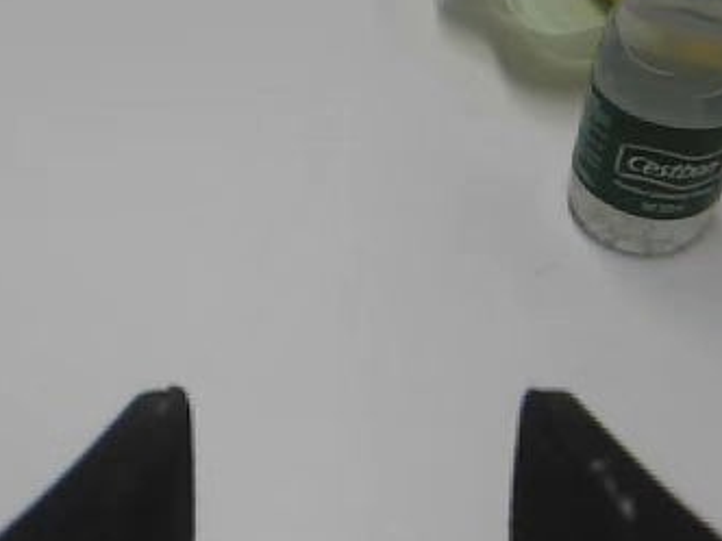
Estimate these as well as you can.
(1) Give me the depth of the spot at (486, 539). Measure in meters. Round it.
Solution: About 0.38 m.
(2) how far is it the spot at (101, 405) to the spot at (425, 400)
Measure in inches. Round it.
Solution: About 5 in.
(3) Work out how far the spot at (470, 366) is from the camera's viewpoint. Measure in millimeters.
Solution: About 423 mm.
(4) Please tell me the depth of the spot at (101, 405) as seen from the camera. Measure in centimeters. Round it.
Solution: About 41 cm.
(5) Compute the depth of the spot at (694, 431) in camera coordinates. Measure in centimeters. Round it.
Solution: About 41 cm.
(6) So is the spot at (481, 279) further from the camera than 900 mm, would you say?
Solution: No.
